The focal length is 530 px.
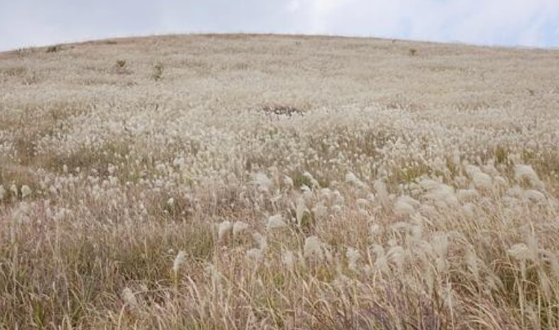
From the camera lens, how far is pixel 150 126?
1141 centimetres

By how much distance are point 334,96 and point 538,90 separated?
285 inches

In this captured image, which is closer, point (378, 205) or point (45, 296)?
point (45, 296)

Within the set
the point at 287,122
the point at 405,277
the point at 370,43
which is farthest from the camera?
the point at 370,43

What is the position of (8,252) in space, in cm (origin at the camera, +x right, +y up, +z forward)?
(-213, -68, 415)

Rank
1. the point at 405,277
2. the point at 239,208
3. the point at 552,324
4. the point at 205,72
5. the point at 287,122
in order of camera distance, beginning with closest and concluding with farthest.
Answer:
the point at 552,324 < the point at 405,277 < the point at 239,208 < the point at 287,122 < the point at 205,72

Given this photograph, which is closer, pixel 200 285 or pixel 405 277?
pixel 405 277

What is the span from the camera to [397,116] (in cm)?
1226

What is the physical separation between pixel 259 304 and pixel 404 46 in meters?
43.1

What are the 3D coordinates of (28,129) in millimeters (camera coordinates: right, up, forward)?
(-5656, 810, 11950)

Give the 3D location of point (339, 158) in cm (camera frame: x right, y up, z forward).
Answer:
(94, 9, 833)

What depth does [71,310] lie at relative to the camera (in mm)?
3408

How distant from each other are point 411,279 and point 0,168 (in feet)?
23.8

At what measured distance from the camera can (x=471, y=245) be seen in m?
3.20

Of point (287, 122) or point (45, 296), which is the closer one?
point (45, 296)

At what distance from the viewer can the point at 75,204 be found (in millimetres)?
5864

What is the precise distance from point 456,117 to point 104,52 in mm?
29120

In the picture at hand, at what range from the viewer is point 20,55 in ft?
118

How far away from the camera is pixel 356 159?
8431mm

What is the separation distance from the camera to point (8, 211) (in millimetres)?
5815

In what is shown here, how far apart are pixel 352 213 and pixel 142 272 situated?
5.92ft

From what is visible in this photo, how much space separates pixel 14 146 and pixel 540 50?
144 feet

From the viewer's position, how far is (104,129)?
11.3m
